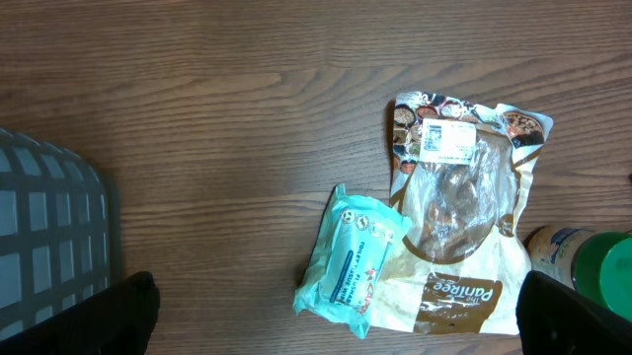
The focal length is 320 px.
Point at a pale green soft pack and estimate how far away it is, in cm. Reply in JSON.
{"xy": [360, 226], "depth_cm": 29.2}
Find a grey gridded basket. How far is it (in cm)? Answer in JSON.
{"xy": [55, 208], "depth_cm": 20.7}
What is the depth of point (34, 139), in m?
0.216
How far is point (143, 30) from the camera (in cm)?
31.9
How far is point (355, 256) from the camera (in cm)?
28.6
